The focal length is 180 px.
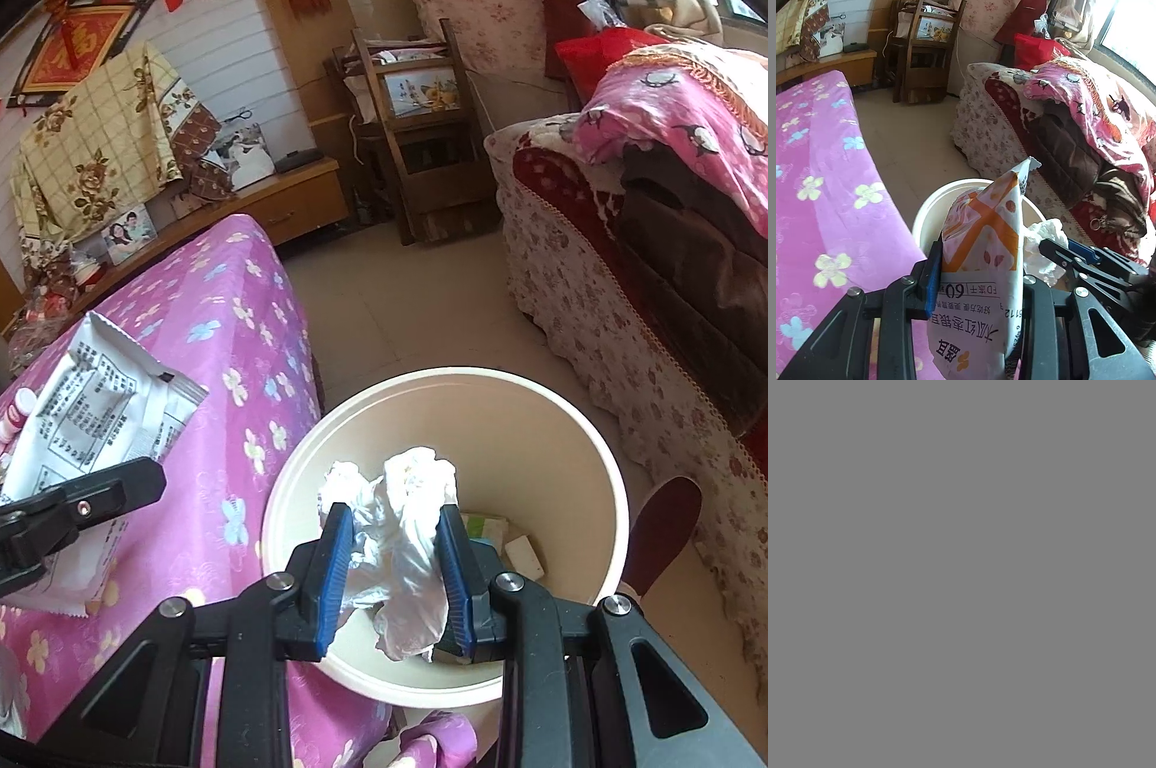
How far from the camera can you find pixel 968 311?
0.234 ft

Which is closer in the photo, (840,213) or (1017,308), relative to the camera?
(1017,308)

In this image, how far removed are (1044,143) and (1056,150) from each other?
4.0 cm

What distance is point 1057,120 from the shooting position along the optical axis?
44.2cm

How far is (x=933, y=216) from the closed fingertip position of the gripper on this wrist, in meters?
0.201

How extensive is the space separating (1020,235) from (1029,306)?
0.104 ft

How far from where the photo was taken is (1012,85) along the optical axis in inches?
21.01

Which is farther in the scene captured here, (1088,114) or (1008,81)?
(1008,81)

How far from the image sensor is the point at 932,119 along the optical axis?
1140mm

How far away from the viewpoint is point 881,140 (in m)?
0.885

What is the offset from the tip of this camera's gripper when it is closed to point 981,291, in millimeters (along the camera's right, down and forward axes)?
(7, 3, -56)

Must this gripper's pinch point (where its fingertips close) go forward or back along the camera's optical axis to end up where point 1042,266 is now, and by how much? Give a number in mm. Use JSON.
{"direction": "forward", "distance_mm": 32}

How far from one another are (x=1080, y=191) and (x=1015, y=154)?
268 mm

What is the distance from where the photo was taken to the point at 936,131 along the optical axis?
3.454 ft

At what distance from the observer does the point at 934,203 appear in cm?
30.3

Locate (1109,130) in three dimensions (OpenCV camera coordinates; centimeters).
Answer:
(49.5, -21.5, 44.7)

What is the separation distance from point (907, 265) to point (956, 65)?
150.9cm

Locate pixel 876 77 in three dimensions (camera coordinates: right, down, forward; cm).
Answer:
(-78.0, -100.2, 120.3)

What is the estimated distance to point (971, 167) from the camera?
924mm

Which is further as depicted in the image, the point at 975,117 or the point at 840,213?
the point at 975,117

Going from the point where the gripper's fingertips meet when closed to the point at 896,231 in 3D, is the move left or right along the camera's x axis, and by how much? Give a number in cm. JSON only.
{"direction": "left", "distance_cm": 6.8}

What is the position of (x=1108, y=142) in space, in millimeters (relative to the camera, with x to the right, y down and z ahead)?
(471, -165, 441)

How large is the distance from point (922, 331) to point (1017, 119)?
24.05 inches

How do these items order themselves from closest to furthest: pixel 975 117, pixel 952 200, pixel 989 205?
1. pixel 989 205
2. pixel 952 200
3. pixel 975 117

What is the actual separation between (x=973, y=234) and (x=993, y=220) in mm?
13

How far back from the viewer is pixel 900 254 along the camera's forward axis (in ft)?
0.494

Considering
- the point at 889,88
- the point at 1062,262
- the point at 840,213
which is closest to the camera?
the point at 1062,262
